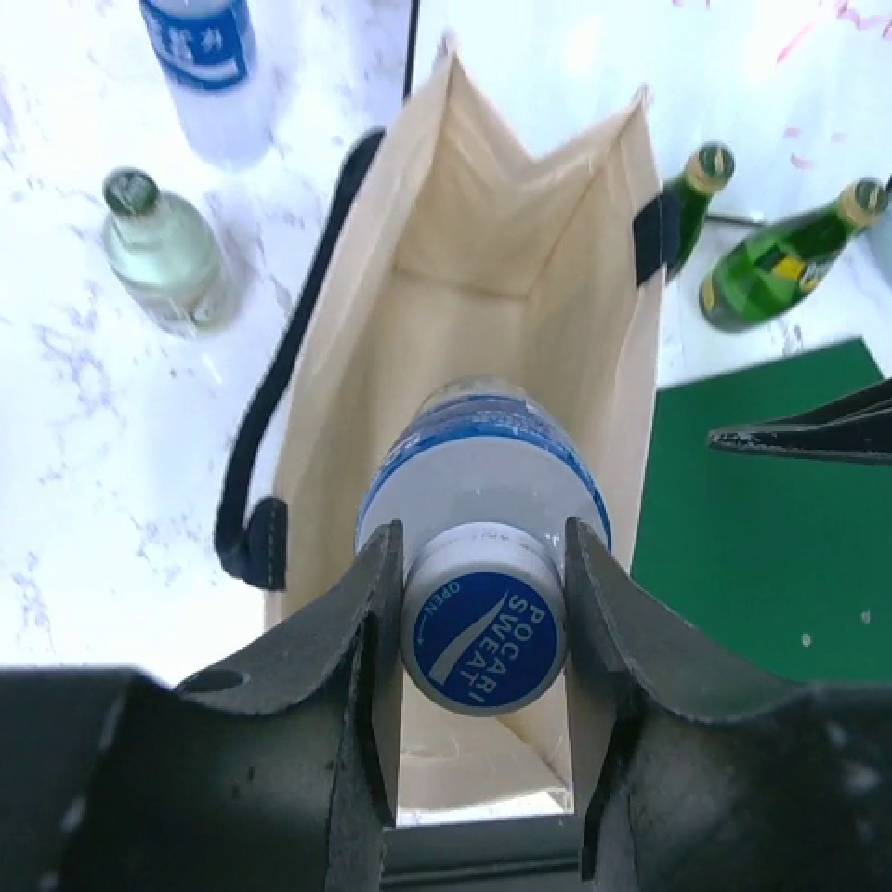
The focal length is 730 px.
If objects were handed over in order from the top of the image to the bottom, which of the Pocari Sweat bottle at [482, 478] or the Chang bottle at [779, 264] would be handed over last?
the Pocari Sweat bottle
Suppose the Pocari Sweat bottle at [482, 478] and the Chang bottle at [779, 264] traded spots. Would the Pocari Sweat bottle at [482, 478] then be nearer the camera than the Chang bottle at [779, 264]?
no
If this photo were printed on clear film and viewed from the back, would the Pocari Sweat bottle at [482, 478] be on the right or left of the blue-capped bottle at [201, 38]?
left
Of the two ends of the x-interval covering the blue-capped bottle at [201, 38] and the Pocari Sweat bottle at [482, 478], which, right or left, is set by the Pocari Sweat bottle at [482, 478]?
right
